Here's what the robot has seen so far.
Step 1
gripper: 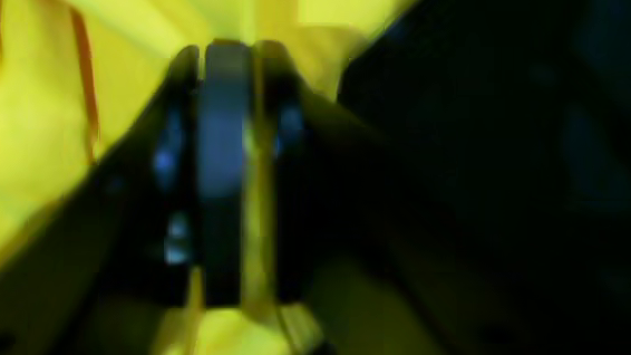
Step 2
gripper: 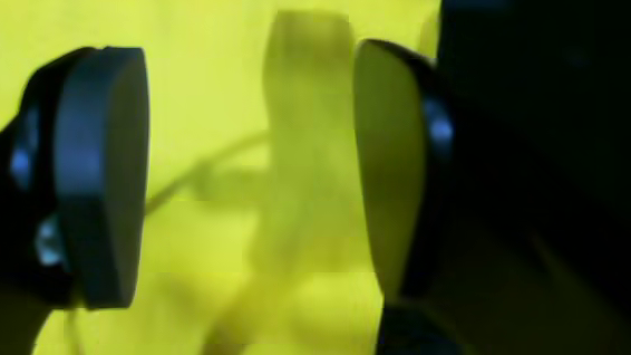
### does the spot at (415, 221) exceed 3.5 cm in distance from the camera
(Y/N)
Y

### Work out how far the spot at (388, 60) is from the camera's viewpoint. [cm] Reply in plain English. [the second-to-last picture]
Seen from the camera, the spot at (388, 60) lies at a depth of 16.3 cm.

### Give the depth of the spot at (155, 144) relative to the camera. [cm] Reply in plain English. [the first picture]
The z-distance from the camera to the spot at (155, 144) is 8.4 cm.

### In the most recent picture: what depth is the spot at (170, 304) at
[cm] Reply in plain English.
The estimated depth of the spot at (170, 304) from the camera is 19.8 cm.

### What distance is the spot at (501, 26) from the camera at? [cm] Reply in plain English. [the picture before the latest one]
The estimated depth of the spot at (501, 26) from the camera is 16.3 cm.

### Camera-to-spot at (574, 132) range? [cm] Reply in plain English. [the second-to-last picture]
The estimated depth of the spot at (574, 132) from the camera is 17.2 cm.

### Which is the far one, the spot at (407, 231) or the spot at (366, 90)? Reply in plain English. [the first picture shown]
Between the spot at (366, 90) and the spot at (407, 231), the one that lies farther from the camera is the spot at (366, 90).

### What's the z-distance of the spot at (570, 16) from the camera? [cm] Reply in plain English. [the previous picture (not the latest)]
The spot at (570, 16) appears at a camera distance of 16.4 cm.

